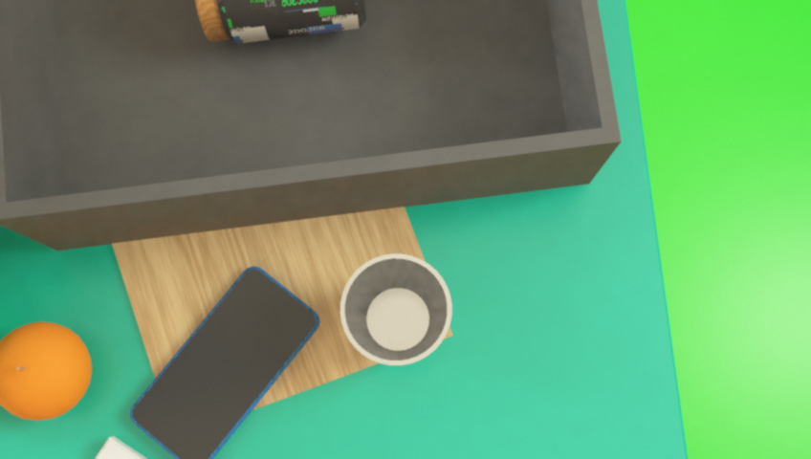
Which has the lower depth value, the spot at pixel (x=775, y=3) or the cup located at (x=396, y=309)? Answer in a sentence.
Of the cup located at (x=396, y=309) and the spot at pixel (x=775, y=3), the one nearer the lens is the cup located at (x=396, y=309).
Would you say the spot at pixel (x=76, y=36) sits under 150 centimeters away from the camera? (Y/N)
Y
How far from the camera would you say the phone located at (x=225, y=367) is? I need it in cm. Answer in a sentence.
The camera depth at the phone located at (x=225, y=367) is 72.2 centimeters.
